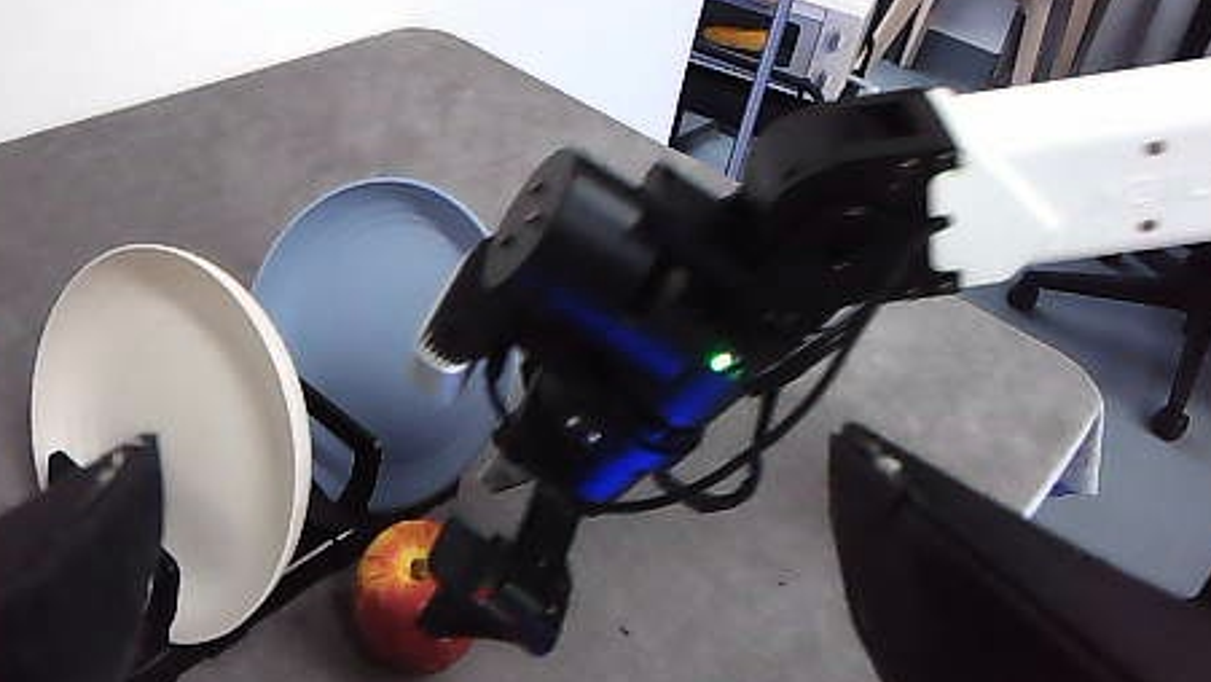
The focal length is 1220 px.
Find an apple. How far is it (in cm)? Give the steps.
Position in the image: (398, 583)
Edge pixels: (386, 530), (424, 673)
Size in the image = √((424 - 386)² + (673 - 530)²) = 148 px
Physical size ≈ 7.4 cm
Depth = focal length × physical size / size in the image = 1220 × 7.4 / 148 = 61.0 cm
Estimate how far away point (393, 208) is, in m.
0.734
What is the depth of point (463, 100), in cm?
118.6
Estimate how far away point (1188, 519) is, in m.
2.068
